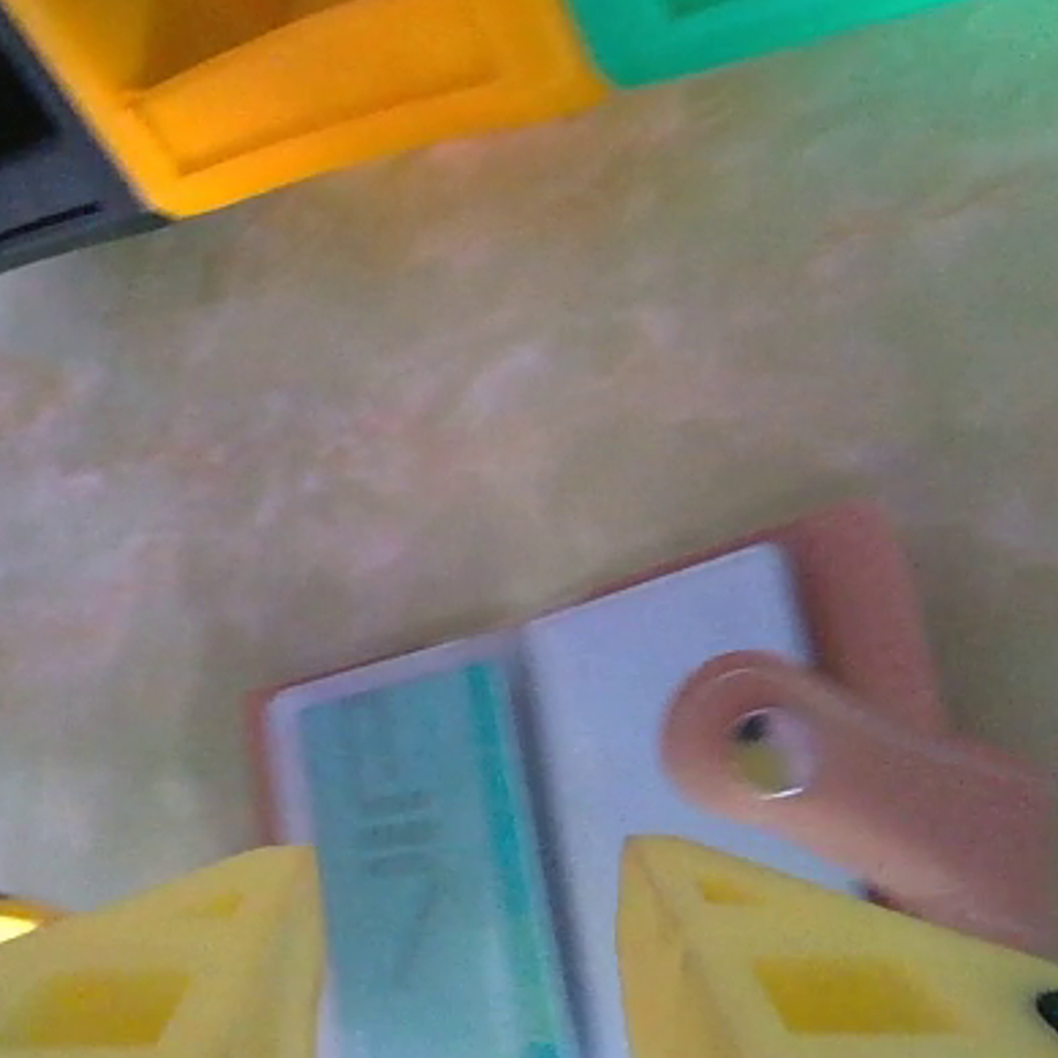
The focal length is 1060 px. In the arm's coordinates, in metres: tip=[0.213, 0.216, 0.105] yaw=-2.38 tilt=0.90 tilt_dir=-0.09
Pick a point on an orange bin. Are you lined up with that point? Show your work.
Orange bin: pixel (373, 14)
Where the gripper would land if it went straight down: (858, 796)
Offset right in the picture ≈ -0.052 m
Offset up in the picture ≈ 0.132 m
Picture right, in the arm's axes = (cos(yaw), sin(yaw)) = (cos(-2.38), sin(-2.38)) = (-0.724, -0.690)
Picture up, in the arm's axes = (-sin(yaw), cos(yaw)) = (0.690, -0.724)
Move = offset right × picture right + offset up × picture up = -0.052 × (-0.724, -0.690) + 0.132 × (0.690, -0.724) = (0.129, -0.060) m
Target = tip + move = (0.213, 0.216) + (0.129, -0.060) = (0.342, 0.156) m
Distance to move = √(0.129² + (-0.060)²) = 0.142 m
Lined up (within 0.02 m)? 0.142 ≥ 0.02, so no
